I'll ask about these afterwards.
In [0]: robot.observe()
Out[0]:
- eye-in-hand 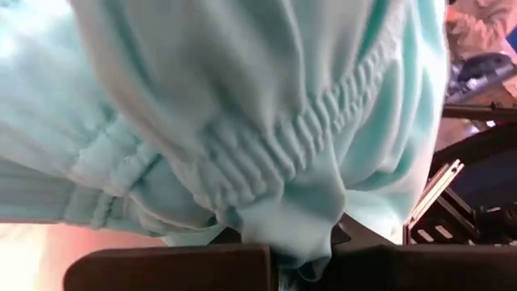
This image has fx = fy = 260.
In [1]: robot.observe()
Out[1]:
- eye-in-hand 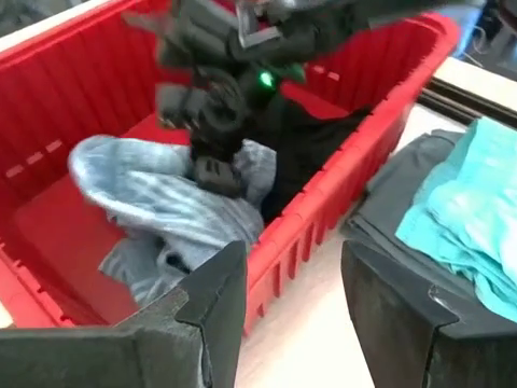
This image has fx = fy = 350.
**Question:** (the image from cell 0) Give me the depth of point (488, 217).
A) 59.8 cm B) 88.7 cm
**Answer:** A

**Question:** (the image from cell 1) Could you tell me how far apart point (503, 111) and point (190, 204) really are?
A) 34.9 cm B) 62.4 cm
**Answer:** B

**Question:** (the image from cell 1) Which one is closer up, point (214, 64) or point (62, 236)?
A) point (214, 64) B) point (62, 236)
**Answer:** A

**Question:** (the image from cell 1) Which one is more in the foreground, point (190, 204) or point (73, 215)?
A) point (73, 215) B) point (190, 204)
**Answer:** B

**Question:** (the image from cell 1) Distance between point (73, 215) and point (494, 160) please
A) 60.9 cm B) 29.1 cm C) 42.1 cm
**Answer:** A

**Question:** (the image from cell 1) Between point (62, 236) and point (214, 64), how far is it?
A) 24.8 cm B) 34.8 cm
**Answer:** B

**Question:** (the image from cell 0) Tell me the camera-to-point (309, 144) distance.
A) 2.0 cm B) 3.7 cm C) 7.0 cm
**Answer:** C

